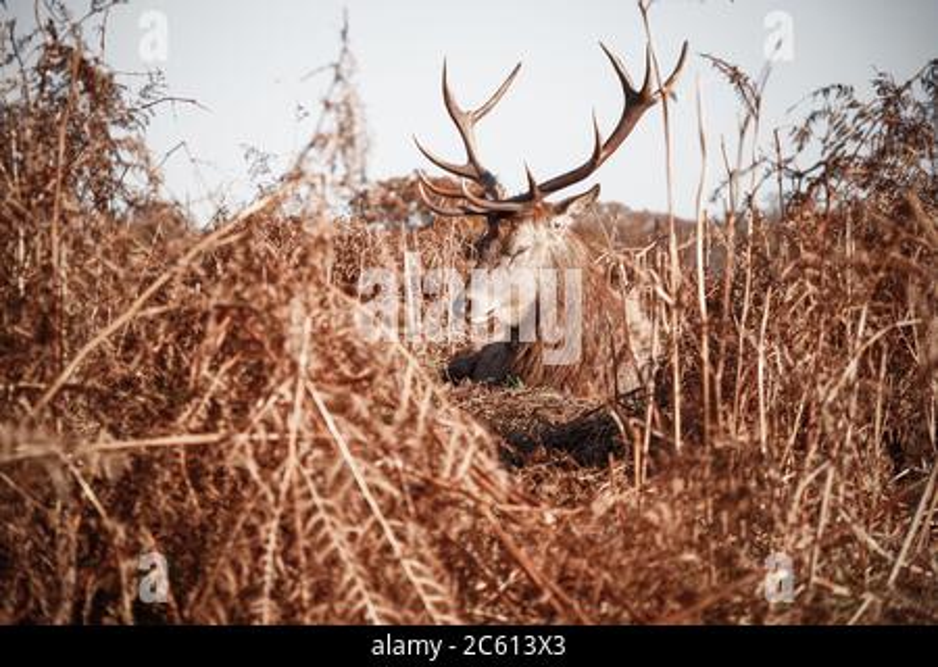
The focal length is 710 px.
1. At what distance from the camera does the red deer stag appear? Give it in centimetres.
215 centimetres
